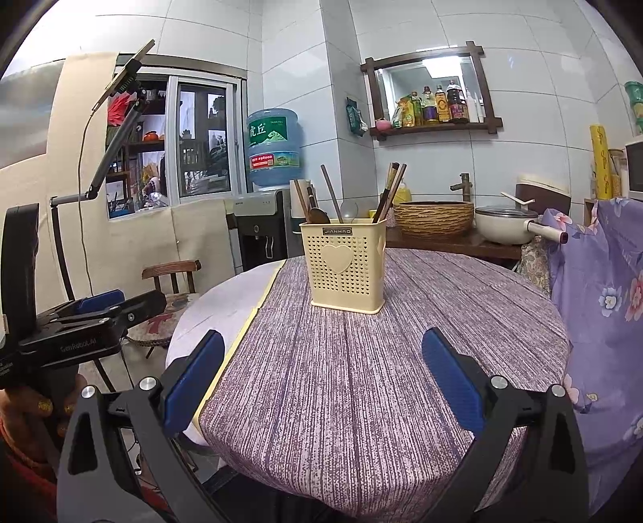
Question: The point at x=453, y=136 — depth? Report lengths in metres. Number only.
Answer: 1.077

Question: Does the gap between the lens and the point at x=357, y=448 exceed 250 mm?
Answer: no

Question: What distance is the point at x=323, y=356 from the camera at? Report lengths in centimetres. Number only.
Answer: 30.7

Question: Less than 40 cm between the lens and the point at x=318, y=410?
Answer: yes

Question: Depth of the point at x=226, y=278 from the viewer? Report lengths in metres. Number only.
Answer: 1.205

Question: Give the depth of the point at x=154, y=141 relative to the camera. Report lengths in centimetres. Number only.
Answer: 93.1

